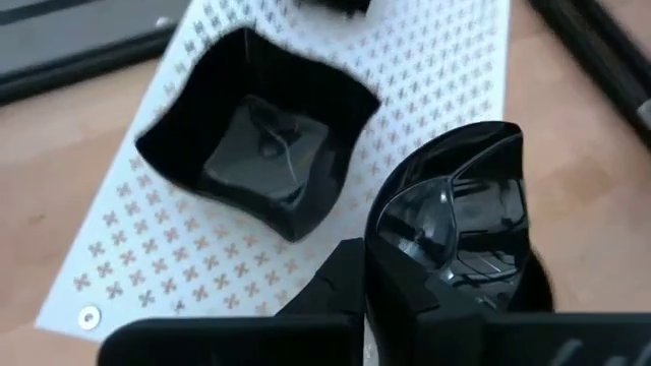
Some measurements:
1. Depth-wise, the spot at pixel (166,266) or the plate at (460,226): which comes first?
Pretty sure it's the plate at (460,226).
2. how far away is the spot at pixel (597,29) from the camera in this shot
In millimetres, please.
Maybe 413 millimetres.
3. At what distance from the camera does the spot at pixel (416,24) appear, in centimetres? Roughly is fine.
Its depth is about 23 centimetres.
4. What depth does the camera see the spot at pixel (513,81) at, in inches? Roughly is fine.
I'd say 16 inches.
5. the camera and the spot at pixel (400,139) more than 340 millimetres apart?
Nope.
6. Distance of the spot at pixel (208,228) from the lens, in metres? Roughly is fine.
That's 0.17 metres.
